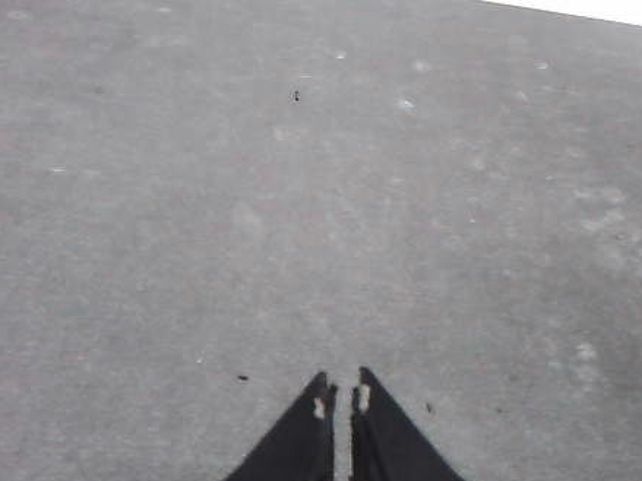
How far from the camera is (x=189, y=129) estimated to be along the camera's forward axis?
1.315 ft

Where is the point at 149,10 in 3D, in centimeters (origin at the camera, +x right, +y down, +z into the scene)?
(-13.8, -18.5, 54.0)

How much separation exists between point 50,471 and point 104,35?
0.36m

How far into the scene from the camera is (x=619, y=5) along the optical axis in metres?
0.69

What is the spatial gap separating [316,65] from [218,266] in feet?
0.82

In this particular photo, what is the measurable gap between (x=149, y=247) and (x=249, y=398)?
9.7cm

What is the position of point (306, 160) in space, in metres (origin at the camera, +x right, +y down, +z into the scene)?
(-0.009, -0.048, 0.394)

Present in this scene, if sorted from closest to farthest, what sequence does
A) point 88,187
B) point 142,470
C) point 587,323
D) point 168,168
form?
point 142,470 → point 587,323 → point 88,187 → point 168,168

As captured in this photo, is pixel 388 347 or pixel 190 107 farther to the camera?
pixel 190 107

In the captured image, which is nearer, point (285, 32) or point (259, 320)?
point (259, 320)

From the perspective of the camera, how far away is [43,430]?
0.23 metres

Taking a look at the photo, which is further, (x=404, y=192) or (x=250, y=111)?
(x=250, y=111)

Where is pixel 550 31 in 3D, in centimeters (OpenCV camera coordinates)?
(22.8, -20.8, 65.4)

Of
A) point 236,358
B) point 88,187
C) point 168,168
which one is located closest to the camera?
point 236,358

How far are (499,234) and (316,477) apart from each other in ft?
0.95

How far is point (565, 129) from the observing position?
477 mm

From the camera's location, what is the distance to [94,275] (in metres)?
0.29

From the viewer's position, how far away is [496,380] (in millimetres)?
276

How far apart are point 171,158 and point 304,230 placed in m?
0.09

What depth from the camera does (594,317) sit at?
12.44 inches

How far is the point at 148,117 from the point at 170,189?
0.252ft

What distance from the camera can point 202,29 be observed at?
0.53 m

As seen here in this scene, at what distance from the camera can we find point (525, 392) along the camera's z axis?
0.894 feet
